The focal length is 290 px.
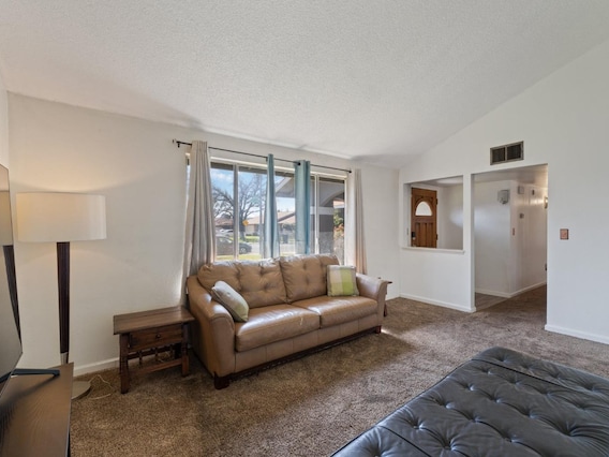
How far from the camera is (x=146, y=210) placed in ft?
9.45

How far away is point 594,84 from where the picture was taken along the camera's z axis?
3.04 meters

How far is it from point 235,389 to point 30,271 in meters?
1.87

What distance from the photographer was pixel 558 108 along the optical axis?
330 cm

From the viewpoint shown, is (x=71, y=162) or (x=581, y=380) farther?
(x=71, y=162)

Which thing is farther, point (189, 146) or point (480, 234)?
point (480, 234)

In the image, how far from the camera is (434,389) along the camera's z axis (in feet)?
4.80

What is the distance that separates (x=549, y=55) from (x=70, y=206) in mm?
4611

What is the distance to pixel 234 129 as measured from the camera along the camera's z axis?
326cm

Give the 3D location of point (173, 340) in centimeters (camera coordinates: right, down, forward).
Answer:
(-105, 90, 243)

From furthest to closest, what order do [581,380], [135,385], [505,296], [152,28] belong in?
[505,296] > [135,385] > [152,28] > [581,380]

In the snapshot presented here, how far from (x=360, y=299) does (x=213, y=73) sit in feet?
8.52

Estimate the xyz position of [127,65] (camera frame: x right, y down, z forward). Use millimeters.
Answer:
(-1314, -1208, 2257)

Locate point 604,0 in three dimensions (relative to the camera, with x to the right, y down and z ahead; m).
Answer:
(2.60, -1.97, 2.42)

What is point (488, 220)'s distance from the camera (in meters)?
5.27

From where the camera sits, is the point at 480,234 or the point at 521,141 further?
the point at 480,234

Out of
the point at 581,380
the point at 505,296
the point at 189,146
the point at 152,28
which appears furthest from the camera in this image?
the point at 505,296

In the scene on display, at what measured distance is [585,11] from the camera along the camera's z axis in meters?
2.50

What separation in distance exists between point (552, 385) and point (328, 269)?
2366 millimetres

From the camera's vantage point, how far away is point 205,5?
193cm

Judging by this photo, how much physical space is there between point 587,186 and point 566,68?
4.47 feet

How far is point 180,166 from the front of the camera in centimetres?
304

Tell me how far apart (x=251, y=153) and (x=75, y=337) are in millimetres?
2418
